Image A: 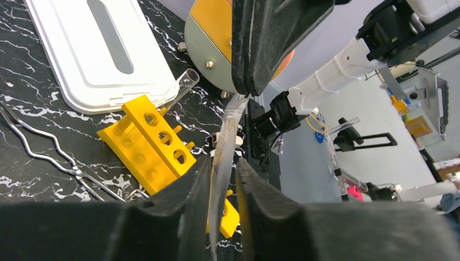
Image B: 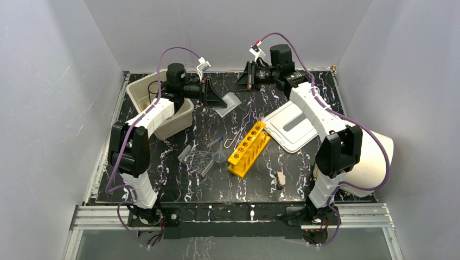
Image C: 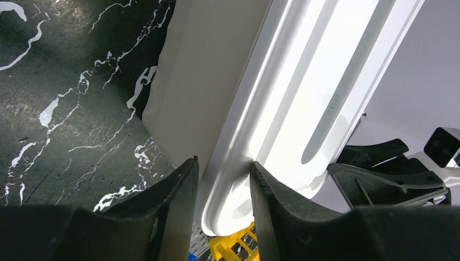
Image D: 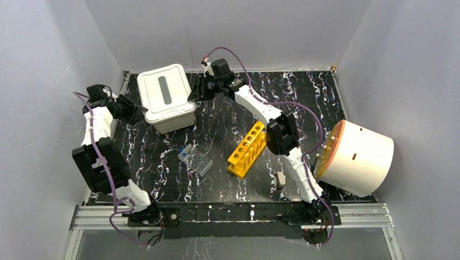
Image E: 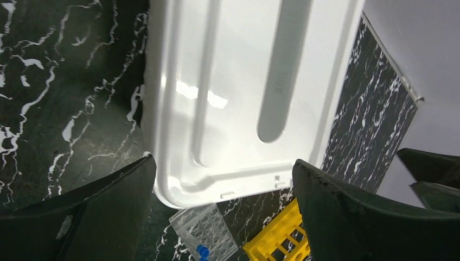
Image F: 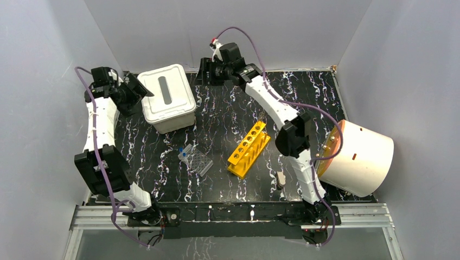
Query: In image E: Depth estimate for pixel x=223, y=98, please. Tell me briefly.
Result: Depth: 186 mm.
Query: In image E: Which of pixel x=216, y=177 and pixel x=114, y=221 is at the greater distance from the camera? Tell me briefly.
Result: Pixel x=216, y=177 is the more distant one.
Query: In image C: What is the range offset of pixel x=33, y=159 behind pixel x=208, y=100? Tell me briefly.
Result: My estimate is 41 mm.
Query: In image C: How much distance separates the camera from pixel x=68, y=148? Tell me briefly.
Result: 218 mm.
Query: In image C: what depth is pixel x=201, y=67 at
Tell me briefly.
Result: It's roughly 172 mm from the lens.
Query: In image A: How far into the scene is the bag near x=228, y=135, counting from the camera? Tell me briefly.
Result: 119 mm, roughly.
